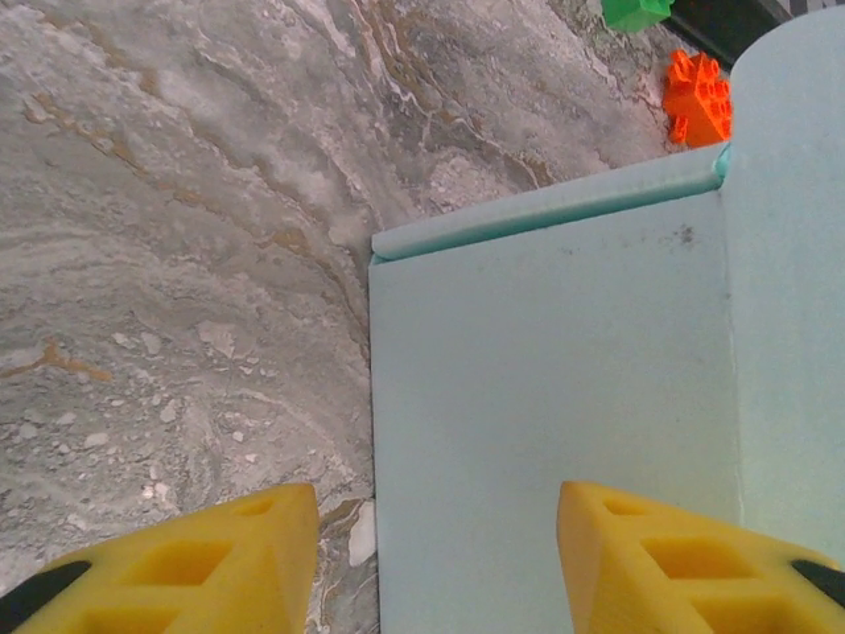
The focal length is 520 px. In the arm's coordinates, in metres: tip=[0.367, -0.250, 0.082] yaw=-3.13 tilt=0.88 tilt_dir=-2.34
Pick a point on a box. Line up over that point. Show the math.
Box: pixel (555, 383)
Where the gripper would land: (285, 469)
Gap right in the image ~ 0.025 m
Gap up in the image ~ 0.023 m
Image right, in the arm's axes = (cos(yaw), sin(yaw)) = (cos(-3.13), sin(-3.13)) = (-1.000, -0.012)
Image up, in the arm's axes = (-sin(yaw), cos(yaw)) = (0.012, -1.000)
Move = gap right * image right + gap up * image up = 0.025 * (-1.000, -0.012) + 0.023 * (0.012, -1.000) = (-0.025, -0.023) m
Target = tip + move = (0.367, -0.250) + (-0.025, -0.023) = (0.342, -0.273) m
Length of the move = sqrt((-0.025)**2 + (-0.023)**2) = 0.034 m
Lined up before the move (within 0.02 m)? 0.034 >= 0.02, so no
